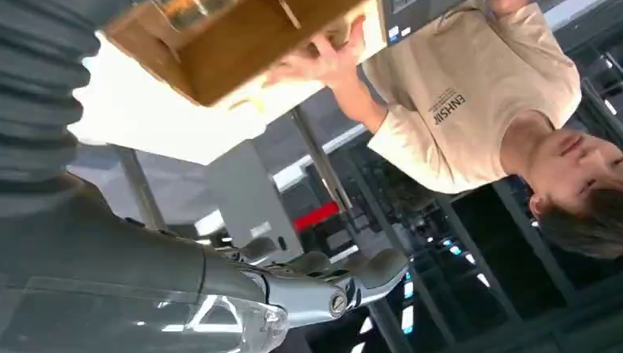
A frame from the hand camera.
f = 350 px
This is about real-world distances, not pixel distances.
Judging from the image, how far is pixel (454,175) from pixel (125,26)?
Best guess: 76.9 centimeters.
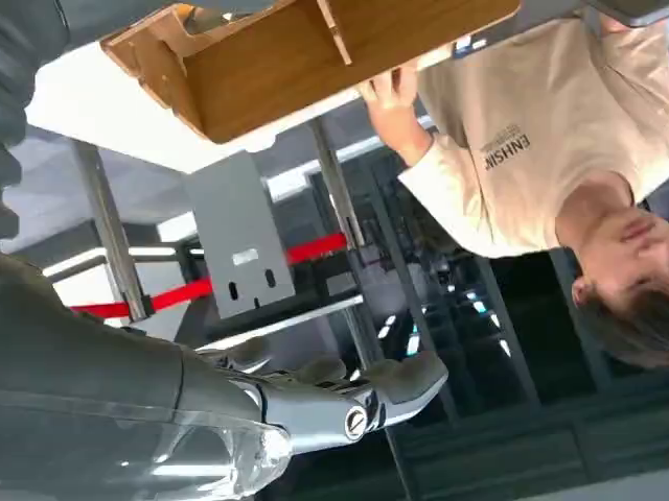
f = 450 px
Judging from the image, how far is pixel (530,98) from pixel (626,138)?
Best guess: 17.6 centimeters.
